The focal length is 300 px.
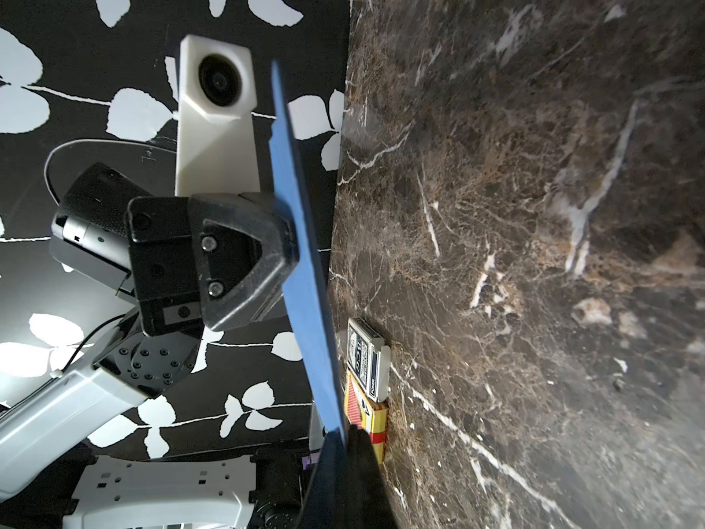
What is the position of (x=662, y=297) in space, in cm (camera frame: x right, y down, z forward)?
(11.9, 1.2, 11.7)

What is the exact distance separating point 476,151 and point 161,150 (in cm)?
54.5

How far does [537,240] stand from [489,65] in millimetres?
119

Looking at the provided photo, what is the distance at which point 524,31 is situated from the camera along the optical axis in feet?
0.594

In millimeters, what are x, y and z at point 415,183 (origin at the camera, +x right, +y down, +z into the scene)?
(61, -74, 295)

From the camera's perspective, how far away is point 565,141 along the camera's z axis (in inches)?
6.08

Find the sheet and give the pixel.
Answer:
(306, 256)

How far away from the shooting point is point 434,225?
26.2 centimetres

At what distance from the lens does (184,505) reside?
0.348m

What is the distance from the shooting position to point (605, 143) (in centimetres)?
13.8

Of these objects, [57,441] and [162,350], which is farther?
[57,441]

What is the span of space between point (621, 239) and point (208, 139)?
0.649 ft

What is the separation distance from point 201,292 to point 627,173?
200 mm

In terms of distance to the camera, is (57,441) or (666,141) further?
(57,441)

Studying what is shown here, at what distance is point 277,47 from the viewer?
1.755 feet

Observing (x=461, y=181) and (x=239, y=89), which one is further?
(x=461, y=181)

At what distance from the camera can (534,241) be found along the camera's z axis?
17.0 cm

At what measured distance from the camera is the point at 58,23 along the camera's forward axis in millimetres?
443
